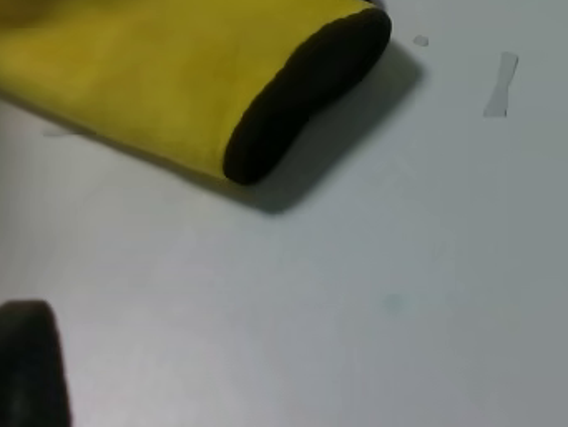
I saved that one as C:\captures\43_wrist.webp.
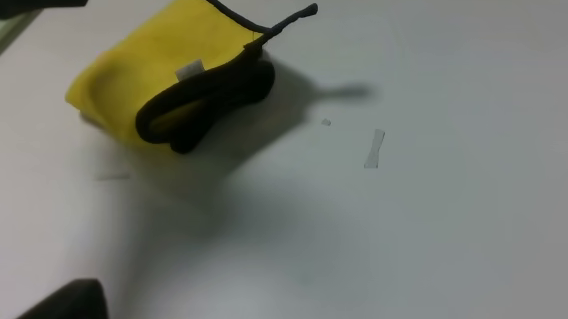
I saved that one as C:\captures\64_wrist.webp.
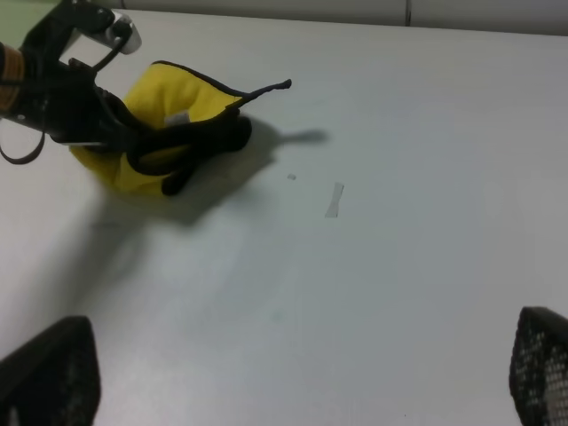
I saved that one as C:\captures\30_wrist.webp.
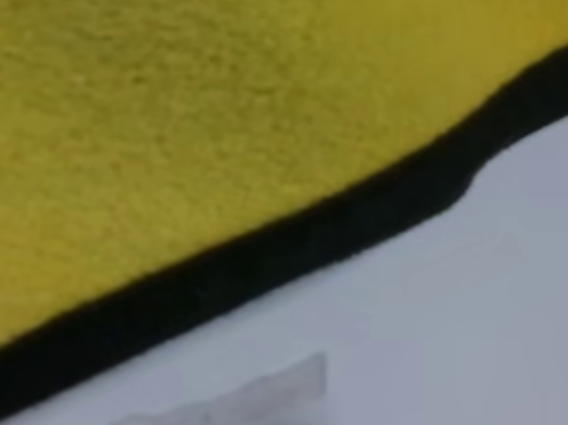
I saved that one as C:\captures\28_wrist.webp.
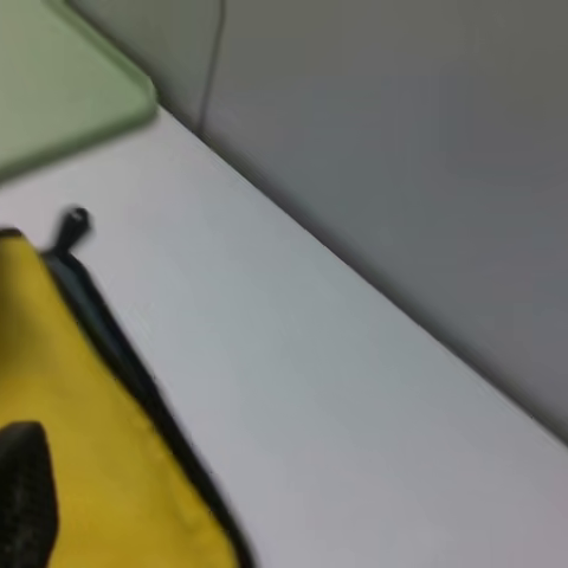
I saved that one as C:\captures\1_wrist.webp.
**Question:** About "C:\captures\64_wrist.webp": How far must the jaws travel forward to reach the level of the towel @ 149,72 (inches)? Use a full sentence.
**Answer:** The approach depth from the fingertips to the towel @ 149,72 is about 14 inches.

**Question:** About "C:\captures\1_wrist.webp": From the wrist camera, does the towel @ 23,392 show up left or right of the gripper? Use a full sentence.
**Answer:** With the gripper as reference, the towel @ 23,392 sits to the left.

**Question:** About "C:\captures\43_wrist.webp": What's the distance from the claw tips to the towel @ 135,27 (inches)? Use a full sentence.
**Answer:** From the end effector fingertips to the towel @ 135,27 it is 14 inches.

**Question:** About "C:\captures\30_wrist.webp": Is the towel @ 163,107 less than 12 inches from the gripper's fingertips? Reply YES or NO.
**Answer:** NO.

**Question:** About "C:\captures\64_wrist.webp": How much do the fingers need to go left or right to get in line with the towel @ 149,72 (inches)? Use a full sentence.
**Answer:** The horizontal offset in the image from the tool tip to the towel @ 149,72 is 5 inches to the left.

